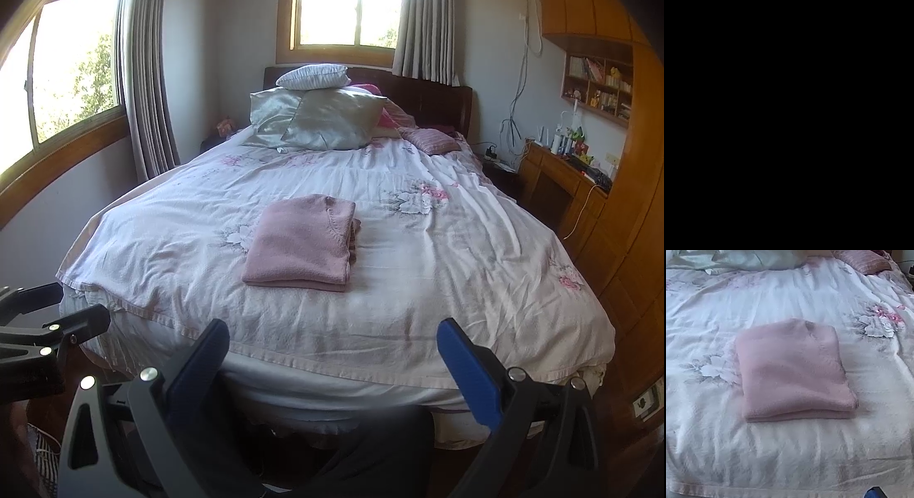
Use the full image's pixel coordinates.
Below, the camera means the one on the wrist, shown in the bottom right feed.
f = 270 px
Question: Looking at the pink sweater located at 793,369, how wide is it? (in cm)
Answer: The pink sweater located at 793,369 has a width of 21.7 centimetres.

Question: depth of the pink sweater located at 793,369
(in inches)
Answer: Relative to the camera, the pink sweater located at 793,369 sits at a depth of 21.0 inches.

